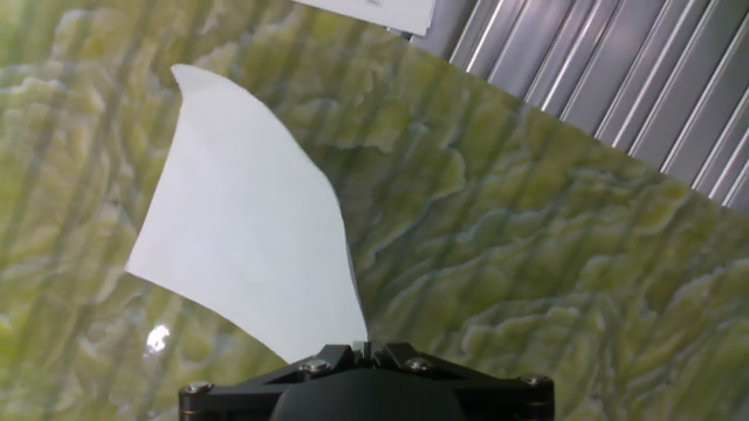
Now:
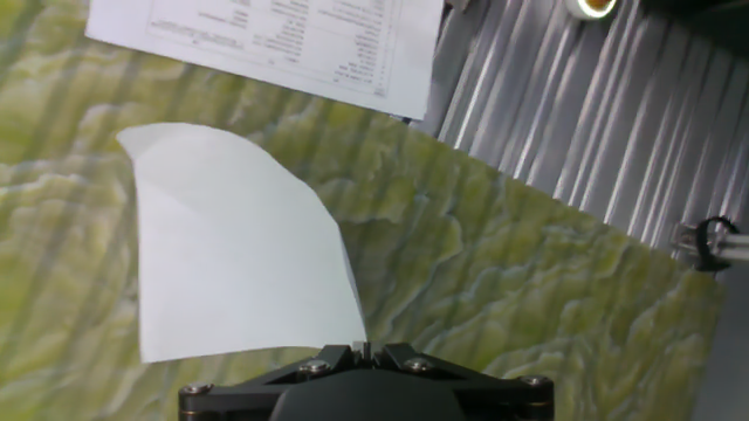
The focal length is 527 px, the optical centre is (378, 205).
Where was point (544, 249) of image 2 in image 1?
[570, 195]
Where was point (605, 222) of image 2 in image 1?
[662, 170]
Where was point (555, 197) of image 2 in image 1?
[597, 134]
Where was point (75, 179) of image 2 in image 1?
[55, 85]
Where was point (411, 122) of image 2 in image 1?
[412, 37]
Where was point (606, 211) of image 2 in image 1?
[667, 155]
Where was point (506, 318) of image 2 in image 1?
[510, 265]
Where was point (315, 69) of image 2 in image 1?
out of view
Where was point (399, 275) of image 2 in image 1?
[386, 207]
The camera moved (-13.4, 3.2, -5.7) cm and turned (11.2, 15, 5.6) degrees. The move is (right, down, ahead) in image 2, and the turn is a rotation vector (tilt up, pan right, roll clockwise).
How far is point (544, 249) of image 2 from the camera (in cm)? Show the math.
Same point in image 1: (570, 195)
Lens distortion: small
Corrected for the turn = (570, 195) rotated by (-11.2, -15, -5.6) degrees = (429, 286)
Shift in x = 429 - 544 = -115 px
Pixels from centre = 429 - 378 = 51 px
Depth = (focal length * move right - pixels from centre * move ahead) / shift = (527 * (-13.4) - 51 * (-5.7)) / (-115) = (-7061.8 - (-290.7)) / (-115) = -6771.1 / (-115) = 58.9 cm
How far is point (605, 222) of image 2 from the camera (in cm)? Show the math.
Same point in image 1: (662, 170)
Lens distortion: small
Corrected for the turn = (662, 170) rotated by (-11.2, -15, -5.6) degrees = (504, 254)
Shift in x = 504 - 605 = -101 px
Pixels from centre = 504 - 378 = 126 px
Depth = (focal length * move right - pixels from centre * move ahead) / shift = (527 * (-13.4) - 126 * (-5.7)) / (-101) = (-7061.8 - (-718.2)) / (-101) = -6343.6 / (-101) = 62.8 cm
